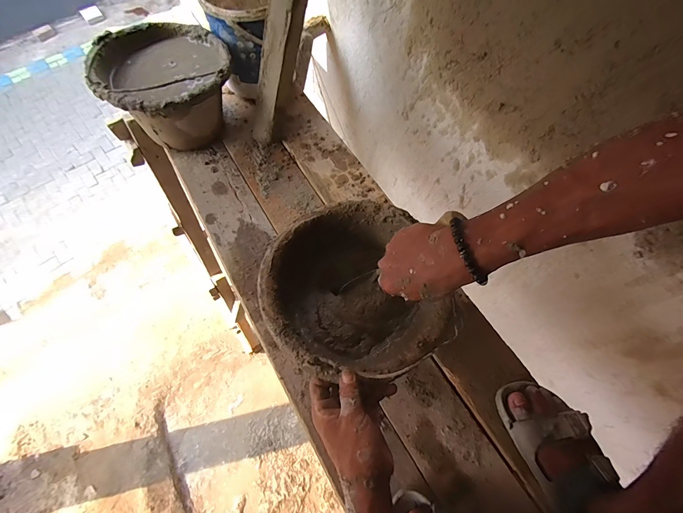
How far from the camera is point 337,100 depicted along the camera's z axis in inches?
48.84

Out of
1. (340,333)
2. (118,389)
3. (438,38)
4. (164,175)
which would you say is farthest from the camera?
(118,389)

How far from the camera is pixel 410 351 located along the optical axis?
386mm

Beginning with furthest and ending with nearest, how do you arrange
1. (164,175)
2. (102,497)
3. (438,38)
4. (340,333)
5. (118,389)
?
(118,389) > (102,497) > (164,175) > (438,38) > (340,333)

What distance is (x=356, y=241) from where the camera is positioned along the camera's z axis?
57.9 centimetres

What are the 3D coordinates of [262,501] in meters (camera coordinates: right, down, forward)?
(-0.522, 1.615, 2.116)

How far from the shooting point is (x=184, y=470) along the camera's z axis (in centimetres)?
220.5

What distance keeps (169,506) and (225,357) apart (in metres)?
0.94

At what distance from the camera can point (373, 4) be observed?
826mm

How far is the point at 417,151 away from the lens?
0.99 m

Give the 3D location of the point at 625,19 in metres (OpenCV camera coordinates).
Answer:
(0.397, -0.331, 0.448)

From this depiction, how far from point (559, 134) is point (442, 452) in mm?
596

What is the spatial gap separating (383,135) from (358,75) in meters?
0.20

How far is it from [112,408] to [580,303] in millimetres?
2814

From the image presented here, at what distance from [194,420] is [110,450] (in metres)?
0.52

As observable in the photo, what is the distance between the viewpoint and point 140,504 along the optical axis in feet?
6.61

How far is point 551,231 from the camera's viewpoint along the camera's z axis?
0.25 meters

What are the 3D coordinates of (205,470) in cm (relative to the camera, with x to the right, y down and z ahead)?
(-92.6, 146.0, 218.4)

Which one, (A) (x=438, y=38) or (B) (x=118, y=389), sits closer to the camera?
(A) (x=438, y=38)

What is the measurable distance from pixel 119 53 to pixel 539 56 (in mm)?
781

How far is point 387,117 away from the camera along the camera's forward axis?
102.8 cm

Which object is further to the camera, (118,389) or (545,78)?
(118,389)

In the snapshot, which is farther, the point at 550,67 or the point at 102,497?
the point at 102,497
